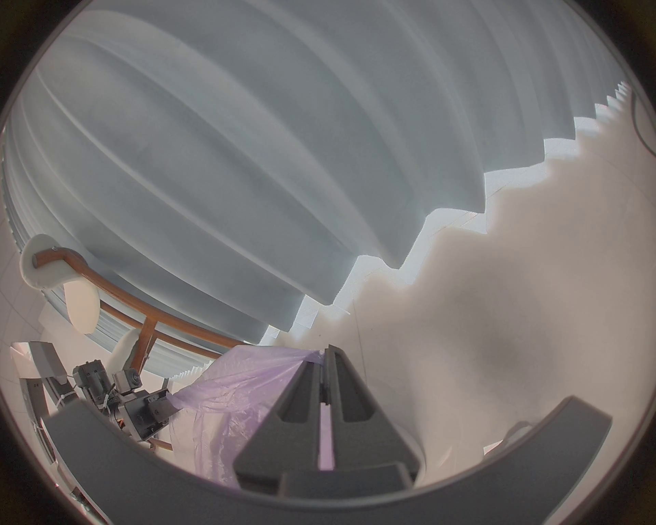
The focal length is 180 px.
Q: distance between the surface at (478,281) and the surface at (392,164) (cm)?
Roughly 26.8 centimeters.
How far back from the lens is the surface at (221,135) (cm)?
Roughly 24.7 centimeters.
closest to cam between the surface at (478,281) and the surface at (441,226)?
The surface at (478,281).
